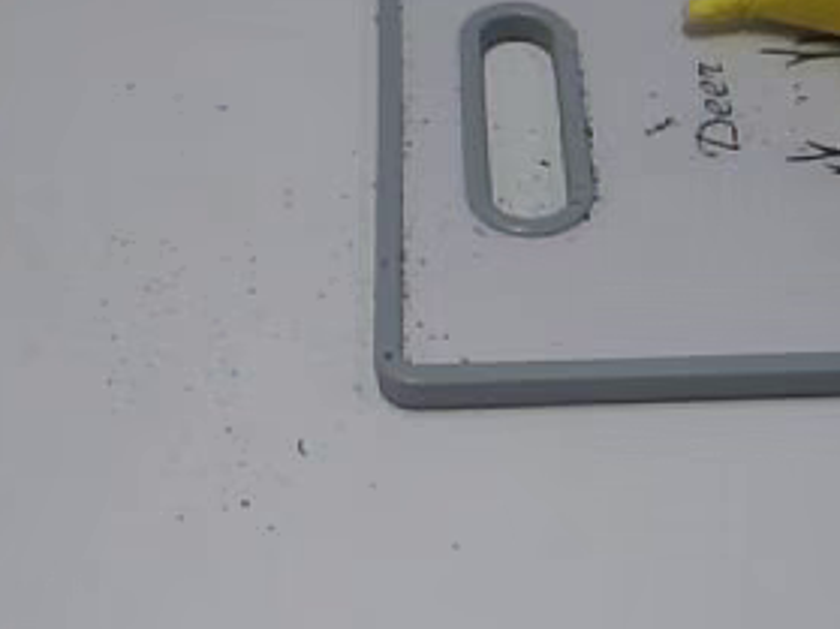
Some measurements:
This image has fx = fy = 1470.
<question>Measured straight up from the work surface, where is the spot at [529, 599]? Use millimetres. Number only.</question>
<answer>0</answer>
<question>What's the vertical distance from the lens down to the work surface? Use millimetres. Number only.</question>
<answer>329</answer>
